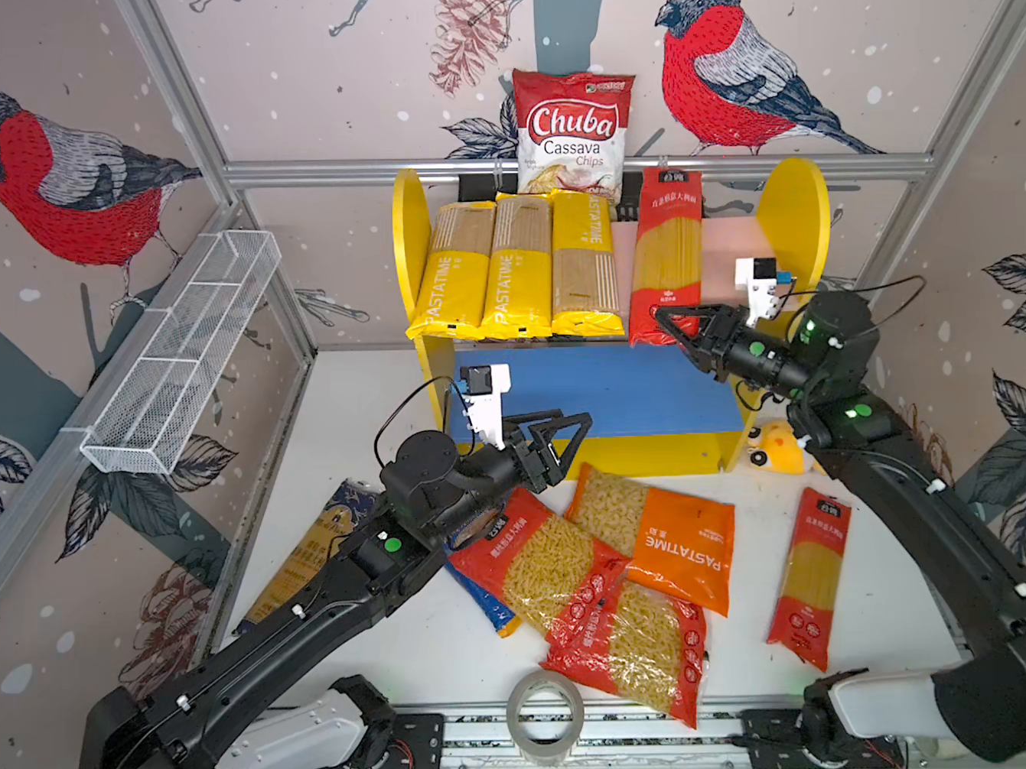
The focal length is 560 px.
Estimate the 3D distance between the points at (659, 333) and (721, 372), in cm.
8.5
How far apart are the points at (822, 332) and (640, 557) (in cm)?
48.7
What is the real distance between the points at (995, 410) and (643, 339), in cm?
57.9
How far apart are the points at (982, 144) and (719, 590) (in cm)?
83.6
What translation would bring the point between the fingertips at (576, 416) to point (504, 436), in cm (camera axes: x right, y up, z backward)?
-8.0, -1.8, 5.9
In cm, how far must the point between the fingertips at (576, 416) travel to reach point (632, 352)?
10.2
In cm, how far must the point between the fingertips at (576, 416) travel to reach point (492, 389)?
11.5
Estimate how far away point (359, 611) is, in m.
0.49
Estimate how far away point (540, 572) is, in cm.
83.4
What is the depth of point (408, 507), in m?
0.49
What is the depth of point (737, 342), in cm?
61.9
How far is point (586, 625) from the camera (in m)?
0.80
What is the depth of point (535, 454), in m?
0.57
